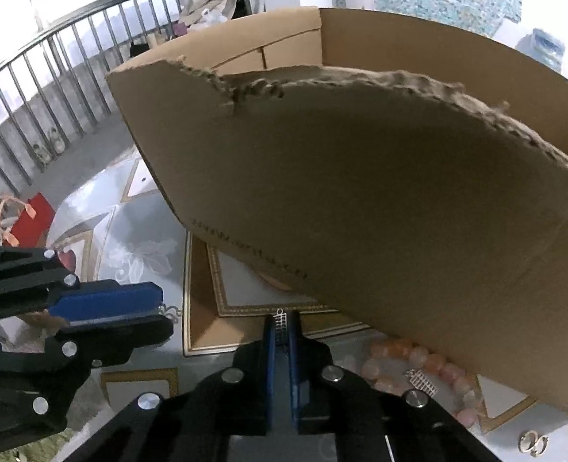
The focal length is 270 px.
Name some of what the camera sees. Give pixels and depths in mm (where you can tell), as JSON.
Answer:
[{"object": "pink bead bracelet", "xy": [414, 357]}, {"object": "red bag", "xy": [35, 215]}, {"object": "open cardboard box", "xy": [370, 207], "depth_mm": 71}, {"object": "railing", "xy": [39, 73]}, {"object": "silver ladder-shaped earring", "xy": [281, 331]}]

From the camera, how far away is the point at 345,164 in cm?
6.6

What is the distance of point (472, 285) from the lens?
0.216 ft

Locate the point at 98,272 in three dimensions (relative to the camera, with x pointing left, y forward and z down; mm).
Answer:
(142, 172, 28)

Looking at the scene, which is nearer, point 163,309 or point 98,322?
point 98,322

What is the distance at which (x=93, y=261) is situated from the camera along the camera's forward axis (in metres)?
0.179

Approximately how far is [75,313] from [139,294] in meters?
0.036

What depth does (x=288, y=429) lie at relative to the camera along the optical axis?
100 mm

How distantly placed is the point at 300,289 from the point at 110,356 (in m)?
0.102

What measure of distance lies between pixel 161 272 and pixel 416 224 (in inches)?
6.11

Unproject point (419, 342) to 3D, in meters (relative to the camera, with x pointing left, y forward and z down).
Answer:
(-0.064, 0.109, 0.051)

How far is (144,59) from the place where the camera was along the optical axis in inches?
4.18

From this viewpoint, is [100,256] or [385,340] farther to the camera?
[100,256]

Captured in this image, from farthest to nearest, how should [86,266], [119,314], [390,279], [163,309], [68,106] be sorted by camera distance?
[68,106]
[86,266]
[163,309]
[119,314]
[390,279]

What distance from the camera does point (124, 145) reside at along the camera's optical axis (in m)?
1.400

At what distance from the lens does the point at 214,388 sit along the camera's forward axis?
0.069m

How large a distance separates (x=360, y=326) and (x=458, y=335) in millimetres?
52

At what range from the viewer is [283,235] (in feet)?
0.356
